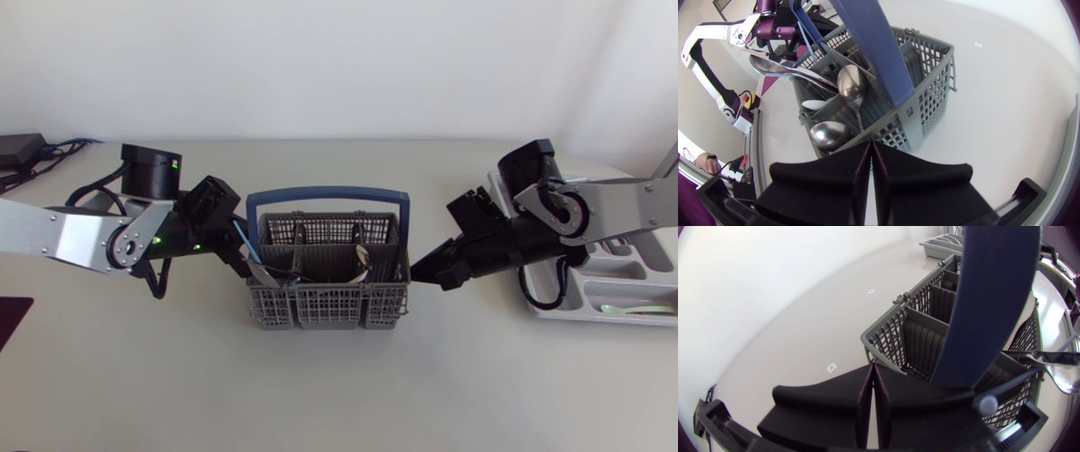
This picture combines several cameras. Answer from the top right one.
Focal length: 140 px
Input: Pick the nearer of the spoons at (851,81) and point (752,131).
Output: the spoons at (851,81)
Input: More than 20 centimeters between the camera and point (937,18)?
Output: yes
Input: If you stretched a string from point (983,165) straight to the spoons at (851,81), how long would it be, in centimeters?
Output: ~19.4 centimeters
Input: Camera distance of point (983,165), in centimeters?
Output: ~13.5 centimeters
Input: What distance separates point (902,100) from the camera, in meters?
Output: ~0.087 meters
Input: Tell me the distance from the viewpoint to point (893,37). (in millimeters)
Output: ~61 millimeters
